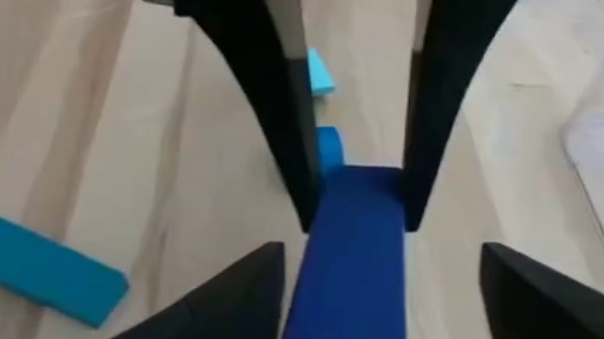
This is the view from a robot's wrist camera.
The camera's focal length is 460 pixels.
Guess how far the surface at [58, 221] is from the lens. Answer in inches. 9 inches.
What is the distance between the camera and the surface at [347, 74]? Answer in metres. 0.33 metres.
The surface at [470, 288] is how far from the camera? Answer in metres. 0.24 metres.
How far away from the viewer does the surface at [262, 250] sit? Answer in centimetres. 10 centimetres.
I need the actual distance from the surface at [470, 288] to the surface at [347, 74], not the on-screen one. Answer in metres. 0.17 metres.
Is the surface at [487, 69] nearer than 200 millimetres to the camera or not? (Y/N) N.
